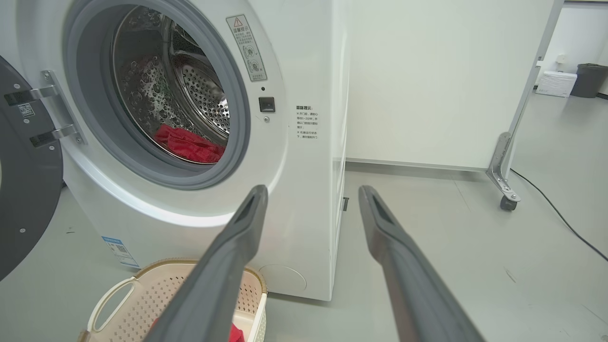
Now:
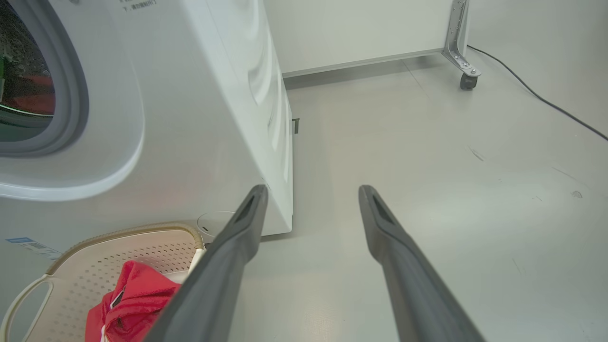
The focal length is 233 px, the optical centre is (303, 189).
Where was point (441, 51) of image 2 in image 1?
[485, 171]
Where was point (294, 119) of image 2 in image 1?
[345, 198]
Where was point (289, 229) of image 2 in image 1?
[329, 298]
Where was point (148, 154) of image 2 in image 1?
hidden
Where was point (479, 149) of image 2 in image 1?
[512, 269]
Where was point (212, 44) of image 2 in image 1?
[333, 162]
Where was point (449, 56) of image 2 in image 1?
[492, 177]
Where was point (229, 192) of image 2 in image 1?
[297, 253]
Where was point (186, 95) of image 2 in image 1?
[304, 186]
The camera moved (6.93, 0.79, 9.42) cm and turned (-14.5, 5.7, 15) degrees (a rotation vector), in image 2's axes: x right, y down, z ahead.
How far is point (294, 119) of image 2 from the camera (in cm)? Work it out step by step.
Same point in image 1: (345, 198)
Lens distortion: small
Corrected for the turn = (345, 198) rotated by (14.5, -5.7, -15) degrees = (315, 131)
Disparity in x = 315 - 294 = 21 px
Pixels from centre = 315 - 303 = 12 px
Depth = (focal length · move right - pixels from centre · move ahead) / disparity = (233 · 6.93 - 12 · 9.42) / 21 = (1614.69 - 113.04) / 21 = 1501.65 / 21 = 71.5 cm
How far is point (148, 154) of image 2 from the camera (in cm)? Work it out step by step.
Same point in image 1: hidden, so can't triangulate
Depth by eye ≈ 26.9 cm
